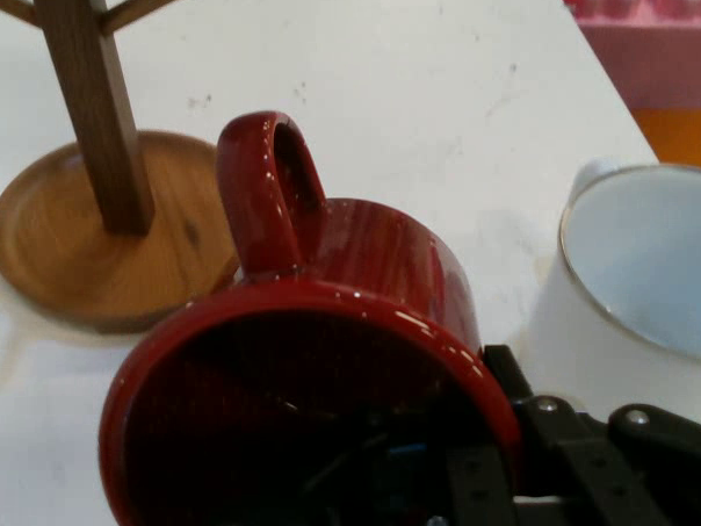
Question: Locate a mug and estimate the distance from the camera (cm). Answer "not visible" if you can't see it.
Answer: [319, 369], 19.5 centimeters

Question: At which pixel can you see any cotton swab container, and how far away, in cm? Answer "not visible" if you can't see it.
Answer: not visible

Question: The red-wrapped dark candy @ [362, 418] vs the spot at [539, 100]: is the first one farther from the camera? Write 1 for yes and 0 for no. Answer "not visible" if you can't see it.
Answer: not visible

